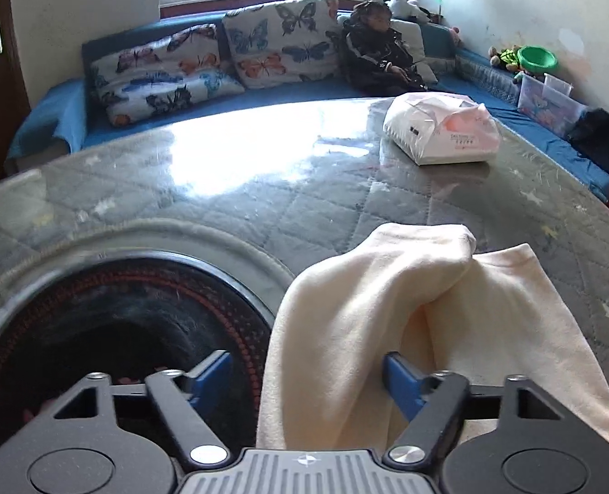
From the camera's viewpoint, is the surface at (255, 24) closer in than the surface at (308, 178)? Answer: No
Does the surface at (419, 151) or the surface at (185, 361) sit farther from the camera? Answer: The surface at (419, 151)
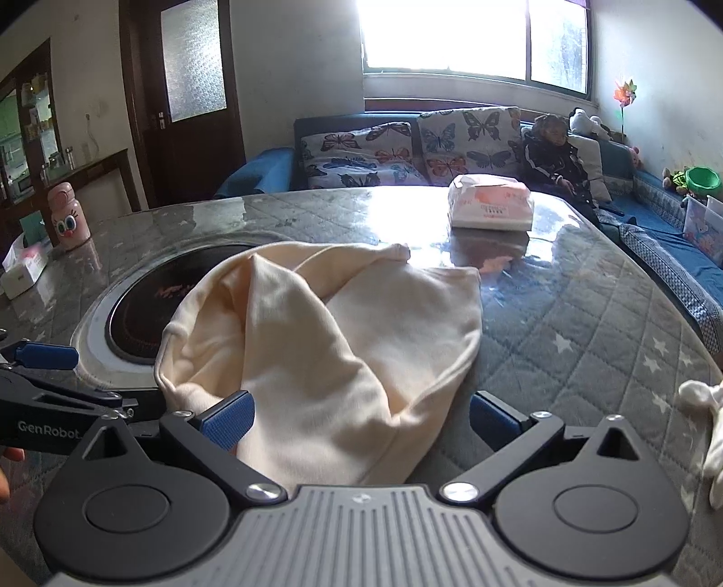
From the camera's viewpoint, is the surface at (556, 142) closer in than the surface at (179, 177)? Answer: Yes
Does the surface at (159, 175) or the surface at (117, 154) sit farther from the camera? Answer: The surface at (159, 175)
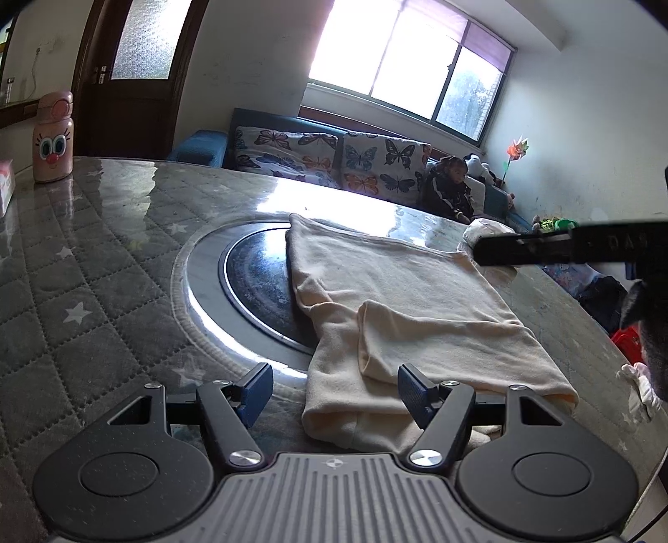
From the camera's viewpoint, is the surface at (230, 163) closer in than the surface at (127, 292)? Answer: No
Does the surface at (201, 88) or the surface at (517, 114) sit farther from the camera? Answer: The surface at (517, 114)
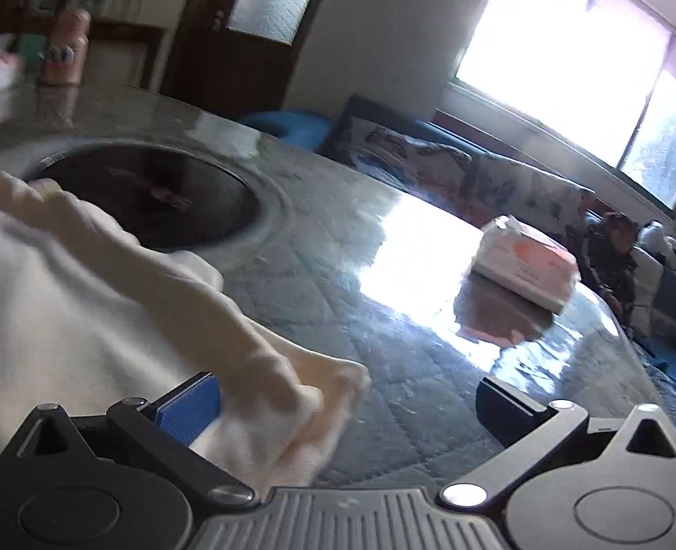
From the camera's viewpoint, is the surface at (655, 347) closer in than the surface at (16, 387)? Answer: No
Does the surface at (347, 140) or the surface at (317, 215) sit farther from the camera? Answer: The surface at (347, 140)
